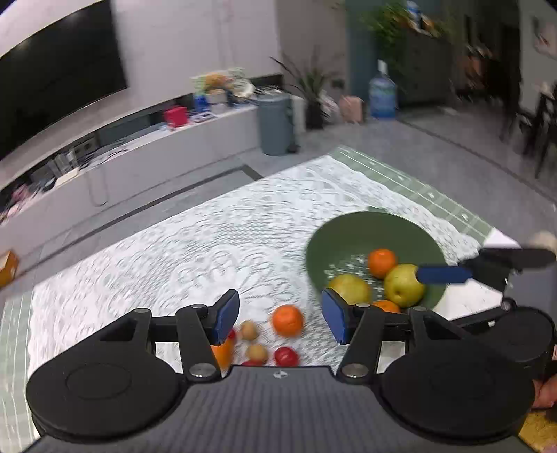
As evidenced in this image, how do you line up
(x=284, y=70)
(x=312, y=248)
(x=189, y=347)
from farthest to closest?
(x=284, y=70)
(x=312, y=248)
(x=189, y=347)

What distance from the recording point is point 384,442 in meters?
0.035

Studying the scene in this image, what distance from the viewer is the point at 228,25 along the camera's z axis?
1425 mm

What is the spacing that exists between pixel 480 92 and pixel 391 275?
5.244 metres

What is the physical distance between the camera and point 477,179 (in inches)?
52.28

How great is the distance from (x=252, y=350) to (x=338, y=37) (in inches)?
100.26

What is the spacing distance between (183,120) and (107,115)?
22.40 inches

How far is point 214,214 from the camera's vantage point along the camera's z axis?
1.832ft

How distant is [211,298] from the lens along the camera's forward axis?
38.9 cm

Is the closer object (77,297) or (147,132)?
(77,297)

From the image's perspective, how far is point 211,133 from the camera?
160.8 centimetres

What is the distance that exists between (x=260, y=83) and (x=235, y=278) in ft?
6.222

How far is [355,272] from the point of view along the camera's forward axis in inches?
15.74

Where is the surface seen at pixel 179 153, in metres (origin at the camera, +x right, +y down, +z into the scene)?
(-0.655, -0.517, 1.565)

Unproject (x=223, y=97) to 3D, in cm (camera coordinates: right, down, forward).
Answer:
(-39.5, -95.8, 164.2)

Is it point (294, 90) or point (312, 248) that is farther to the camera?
point (294, 90)

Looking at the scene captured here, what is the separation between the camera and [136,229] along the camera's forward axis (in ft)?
4.190
